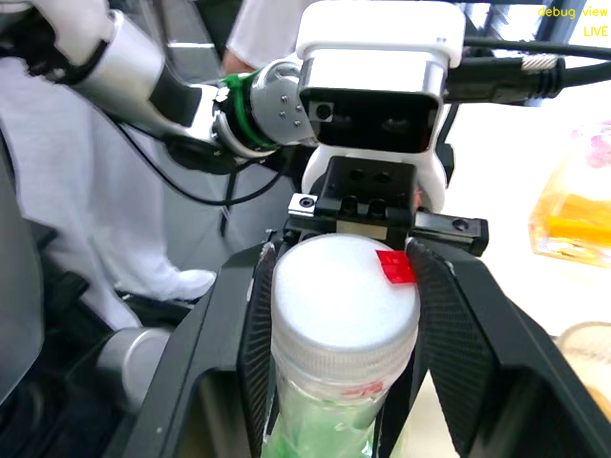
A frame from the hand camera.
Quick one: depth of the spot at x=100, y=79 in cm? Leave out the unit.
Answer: 25.8
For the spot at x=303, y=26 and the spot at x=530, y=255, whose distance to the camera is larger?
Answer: spot at x=530, y=255
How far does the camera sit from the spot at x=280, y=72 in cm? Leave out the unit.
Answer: 25.0
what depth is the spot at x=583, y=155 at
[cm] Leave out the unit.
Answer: 32.8
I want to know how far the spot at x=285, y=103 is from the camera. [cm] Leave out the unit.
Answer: 25.9
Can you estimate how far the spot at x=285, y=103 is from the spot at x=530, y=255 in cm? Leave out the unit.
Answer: 28.6
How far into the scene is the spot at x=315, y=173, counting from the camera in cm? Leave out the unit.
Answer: 16.0
